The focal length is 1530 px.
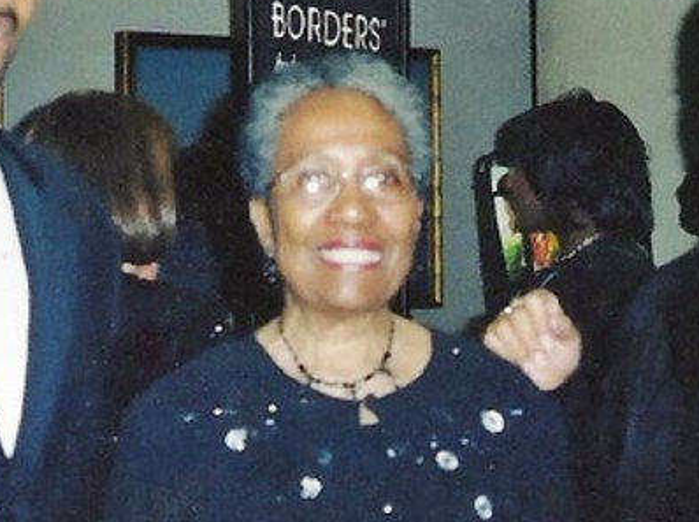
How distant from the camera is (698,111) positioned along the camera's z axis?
4823mm

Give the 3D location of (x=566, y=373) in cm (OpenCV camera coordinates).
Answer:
(29, 15, 208)

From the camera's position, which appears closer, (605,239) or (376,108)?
(376,108)

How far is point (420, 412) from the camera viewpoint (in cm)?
186

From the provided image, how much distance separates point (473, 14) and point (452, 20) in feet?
0.43

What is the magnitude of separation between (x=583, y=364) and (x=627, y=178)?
93cm

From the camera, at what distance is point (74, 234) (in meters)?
1.96

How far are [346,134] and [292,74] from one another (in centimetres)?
13

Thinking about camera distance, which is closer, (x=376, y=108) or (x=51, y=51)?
(x=376, y=108)

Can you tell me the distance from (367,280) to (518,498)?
325 mm

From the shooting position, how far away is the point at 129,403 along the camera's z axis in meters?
2.06

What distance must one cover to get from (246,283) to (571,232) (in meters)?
0.95

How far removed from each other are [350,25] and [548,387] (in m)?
1.34

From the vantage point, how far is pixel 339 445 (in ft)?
6.00

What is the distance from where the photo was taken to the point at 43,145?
2.88m

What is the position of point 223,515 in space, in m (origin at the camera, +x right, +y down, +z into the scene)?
(-0.15, 0.30, 1.78)

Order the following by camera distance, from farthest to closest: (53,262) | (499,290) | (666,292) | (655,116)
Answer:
(499,290) > (655,116) > (666,292) > (53,262)

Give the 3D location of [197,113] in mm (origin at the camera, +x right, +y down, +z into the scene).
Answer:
(-568, -551, 5710)

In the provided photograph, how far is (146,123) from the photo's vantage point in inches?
114

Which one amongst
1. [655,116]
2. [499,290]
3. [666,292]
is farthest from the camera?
[499,290]

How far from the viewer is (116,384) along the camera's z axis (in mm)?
2057

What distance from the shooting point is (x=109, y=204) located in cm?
282
